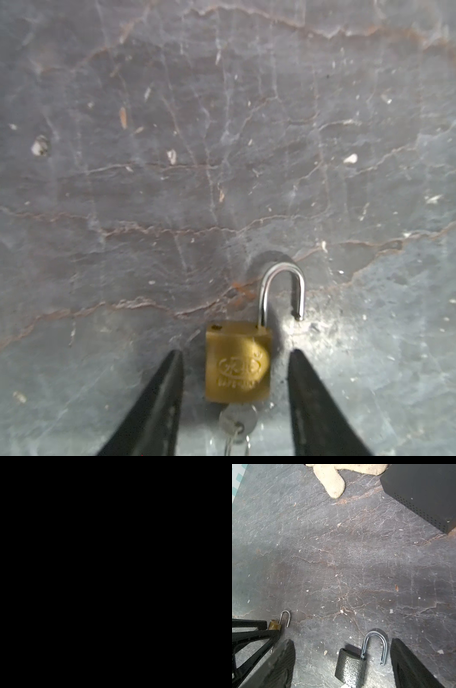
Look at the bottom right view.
Tell me whether the jaws would still fall short of the black padlock at x=350, y=666 once pushed 1.4cm along their axis. Write 1 for yes and 0 for no.
1
What's the left-right separation from the fingertips to the black padlock at x=350, y=666?
right 1.0cm
